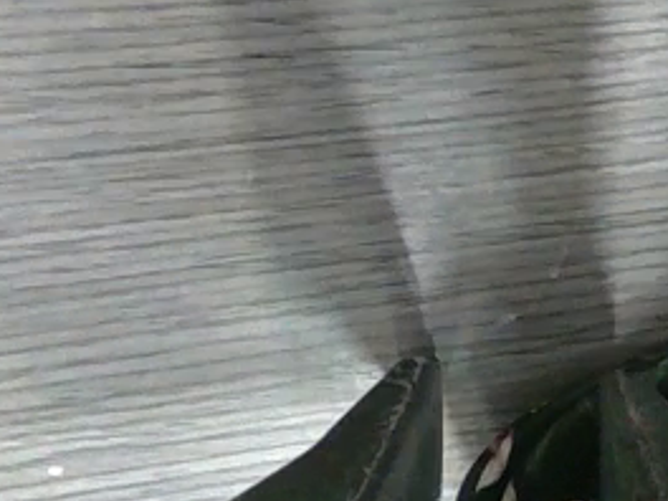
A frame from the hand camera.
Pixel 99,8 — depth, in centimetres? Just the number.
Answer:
11.1
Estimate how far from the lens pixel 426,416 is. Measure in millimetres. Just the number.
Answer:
130
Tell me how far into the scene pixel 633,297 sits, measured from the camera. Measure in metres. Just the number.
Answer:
0.145
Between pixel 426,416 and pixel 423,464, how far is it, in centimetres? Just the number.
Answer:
0.7
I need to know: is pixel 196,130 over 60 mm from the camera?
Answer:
Yes
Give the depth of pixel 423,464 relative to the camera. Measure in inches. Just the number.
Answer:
4.9
